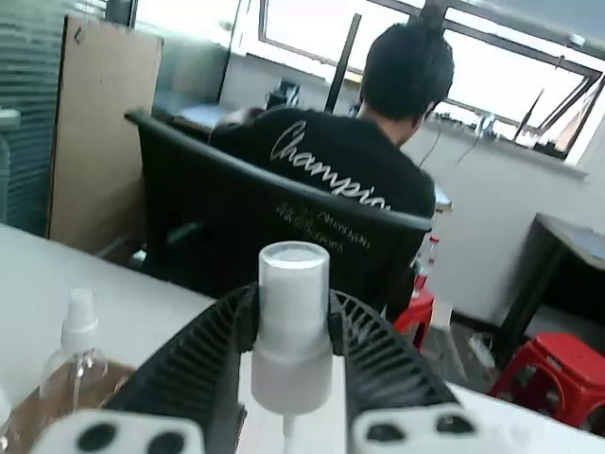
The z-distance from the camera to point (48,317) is 45.9 cm.
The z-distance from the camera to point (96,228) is 133.1 cm.
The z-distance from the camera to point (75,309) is 28.6 cm.
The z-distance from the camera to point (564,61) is 187.7 cm.
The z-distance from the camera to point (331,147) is 70.7 cm.
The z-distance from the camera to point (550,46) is 187.2 cm.
